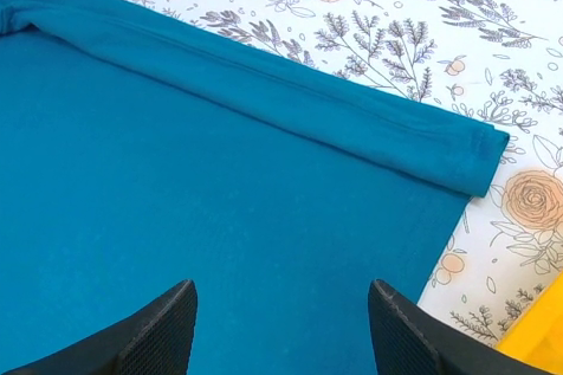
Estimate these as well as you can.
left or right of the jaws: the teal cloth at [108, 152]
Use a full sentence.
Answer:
In this image, the teal cloth sits on the gripper's left.
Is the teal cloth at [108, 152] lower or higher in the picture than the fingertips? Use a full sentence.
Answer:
The teal cloth at [108, 152] is higher in the picture.
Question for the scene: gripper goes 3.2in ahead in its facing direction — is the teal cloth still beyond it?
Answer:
Yep
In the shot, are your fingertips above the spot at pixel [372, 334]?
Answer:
Yep.
